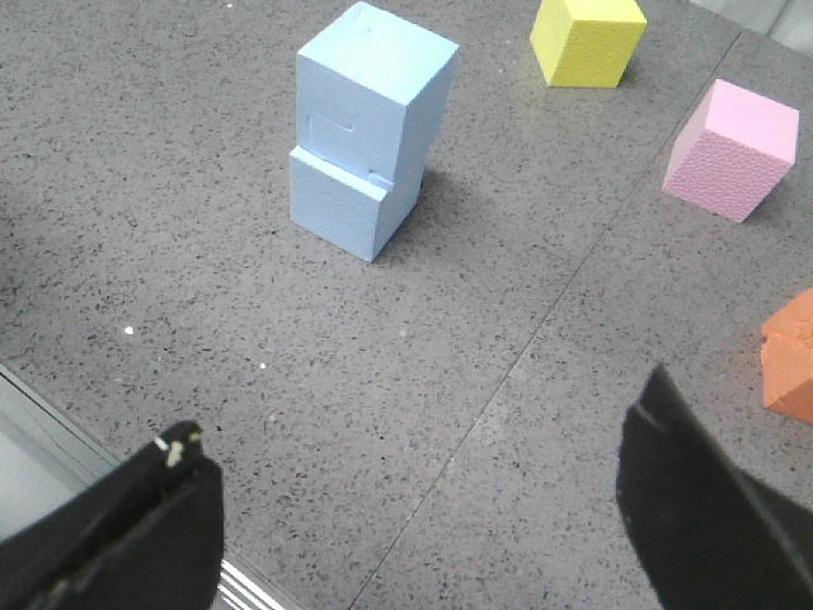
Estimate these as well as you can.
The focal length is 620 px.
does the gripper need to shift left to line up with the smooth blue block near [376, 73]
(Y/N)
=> Y
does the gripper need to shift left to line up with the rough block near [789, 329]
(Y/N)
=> N
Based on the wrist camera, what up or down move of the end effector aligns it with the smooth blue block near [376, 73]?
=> 63 mm up.
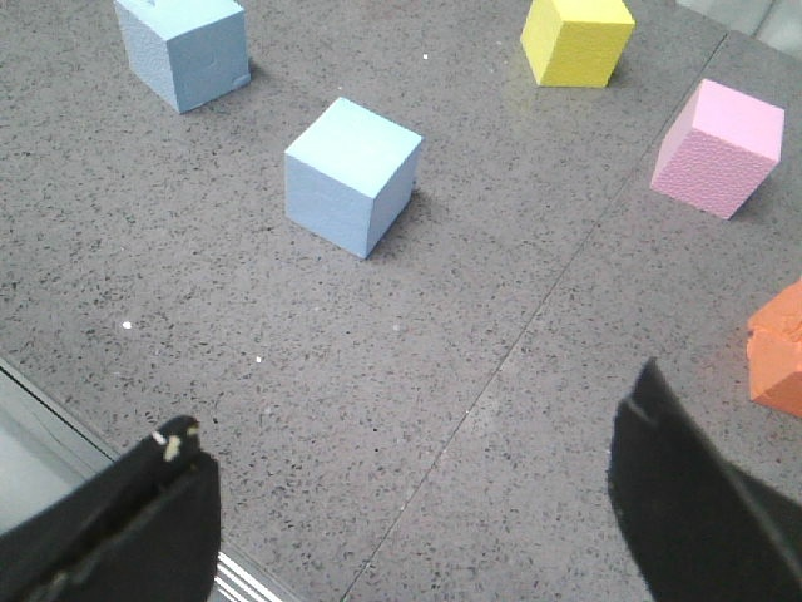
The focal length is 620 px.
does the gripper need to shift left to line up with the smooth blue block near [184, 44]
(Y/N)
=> Y
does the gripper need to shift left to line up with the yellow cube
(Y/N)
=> N
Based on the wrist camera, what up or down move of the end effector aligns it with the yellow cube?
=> 82 mm up.
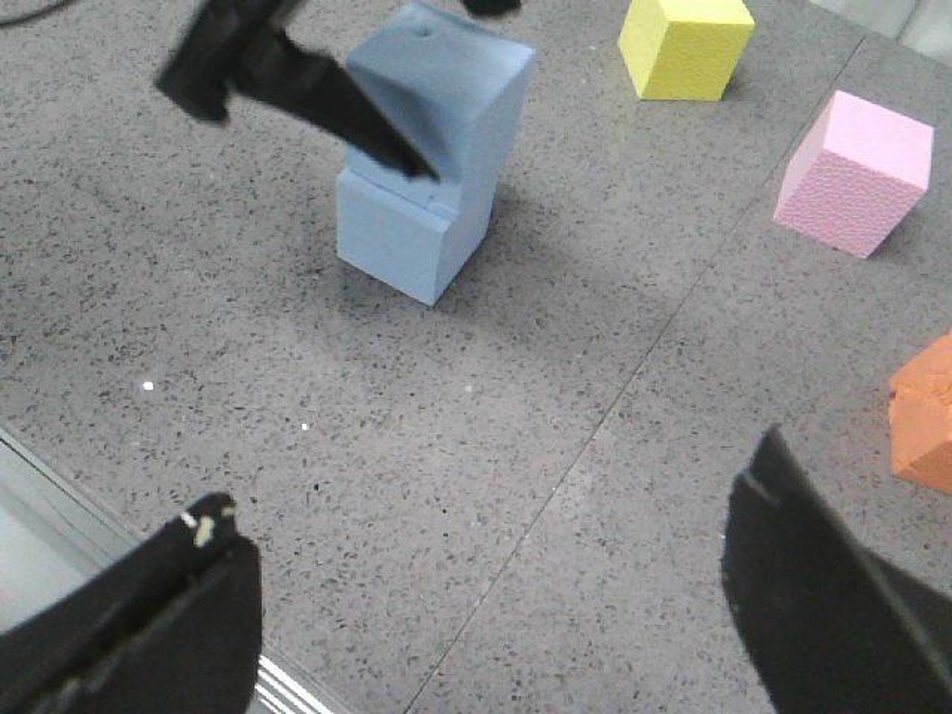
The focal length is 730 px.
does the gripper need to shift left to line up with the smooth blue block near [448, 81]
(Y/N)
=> Y
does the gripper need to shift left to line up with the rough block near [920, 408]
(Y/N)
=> N
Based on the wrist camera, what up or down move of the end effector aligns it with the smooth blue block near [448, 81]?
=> 64 mm up.
